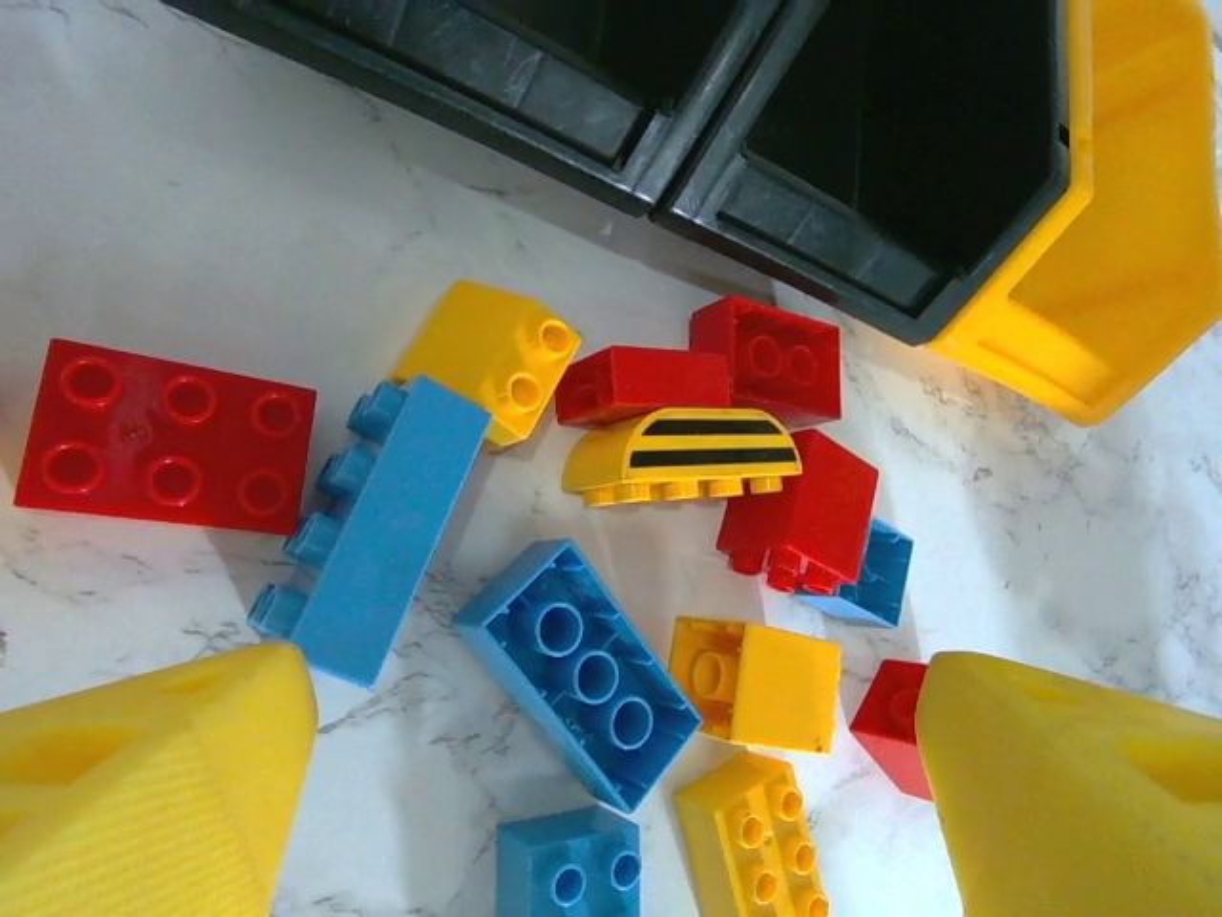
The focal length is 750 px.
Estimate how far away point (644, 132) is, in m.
0.19
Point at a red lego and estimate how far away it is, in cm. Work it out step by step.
Position in the image: (138, 438)
Edge pixels: (153, 520), (184, 363)
Apparent size = √((184 − 153)² + (520 − 363)²) = 160 px
Real size ≈ 3.1 cm
Distance from the camera = focal length × real size / apparent size = 750 × 3.1 / 160 = 14.5 cm
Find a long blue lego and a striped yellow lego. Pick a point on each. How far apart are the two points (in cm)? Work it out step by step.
Long blue lego: at (548, 631), depth ≈ 18.8 cm
Striped yellow lego: at (673, 453), depth ≈ 19.5 cm
Gap across the image ≈ 5.5 cm
Depth gap = 19.5 − 18.8 = 0.7 cm
Total distance = √(gap across the image² + depth gap²) = √(5.5² + 0.7²) = 5.5 cm
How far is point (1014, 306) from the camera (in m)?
0.27
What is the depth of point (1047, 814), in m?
0.07
